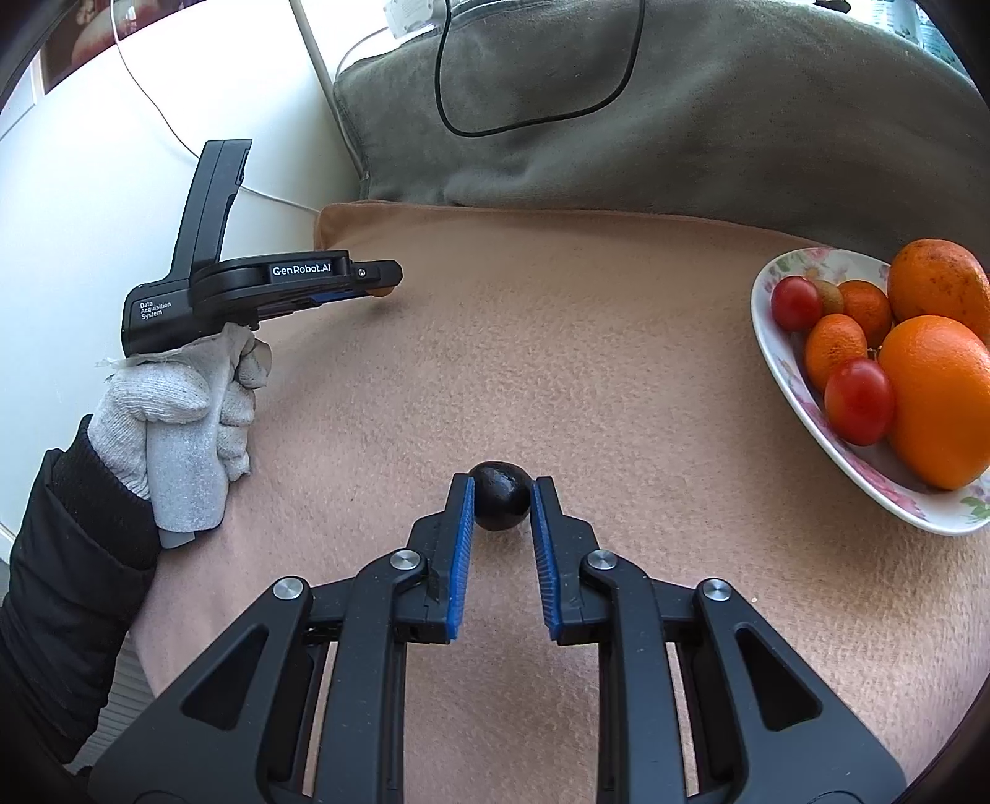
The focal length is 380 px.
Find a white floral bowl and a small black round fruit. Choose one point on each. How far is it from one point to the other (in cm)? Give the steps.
White floral bowl: pixel (786, 365), depth: about 12.0 cm
Small black round fruit: pixel (500, 493), depth: about 11.9 cm
Difference in the image plane: about 12.2 cm
Depth difference = 12.0 - 11.9 = 0.1 cm
Straight-line distance = sqrt(difference in the image plane^2 + depth difference^2) = sqrt(12.2^2 + 0.1^2) = 12.2 cm
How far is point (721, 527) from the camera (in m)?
0.112
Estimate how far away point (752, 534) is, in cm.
10.6
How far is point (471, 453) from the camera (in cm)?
16.5
